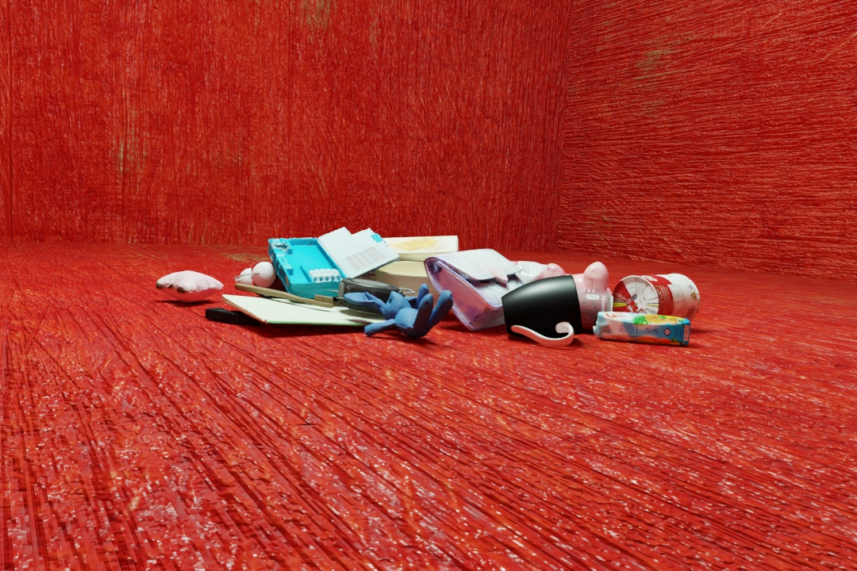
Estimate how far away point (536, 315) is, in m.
0.94
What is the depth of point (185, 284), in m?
1.18
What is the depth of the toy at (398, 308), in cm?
97.0
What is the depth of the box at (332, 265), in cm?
121.1
